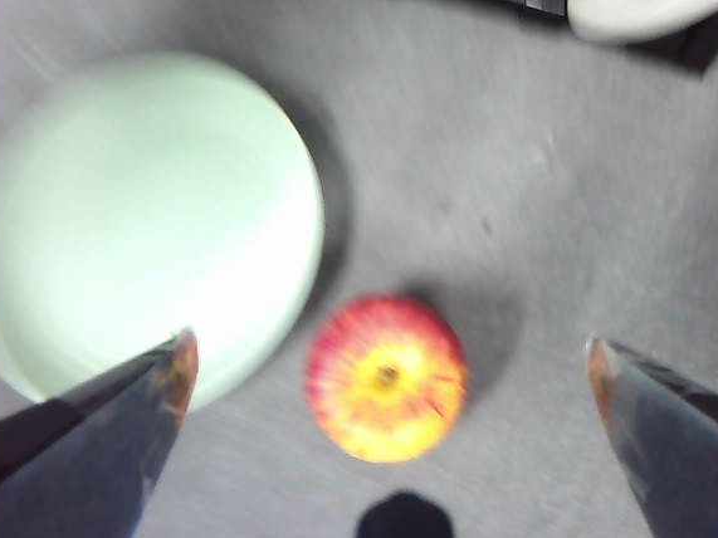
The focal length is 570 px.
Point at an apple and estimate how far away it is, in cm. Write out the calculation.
Pixel: (387, 365)
Opposite edges: (386, 296), (386, 461)
Size in the image = 461 - 296 = 165 px
Physical size ~ 6.5 cm
Depth = focal length * physical size / size in the image = 570 * 6.5 / 165 = 22.5 cm
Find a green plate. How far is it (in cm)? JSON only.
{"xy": [155, 196], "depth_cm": 33.1}
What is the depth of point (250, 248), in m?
0.311
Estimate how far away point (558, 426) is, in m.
0.269
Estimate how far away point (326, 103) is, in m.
0.333
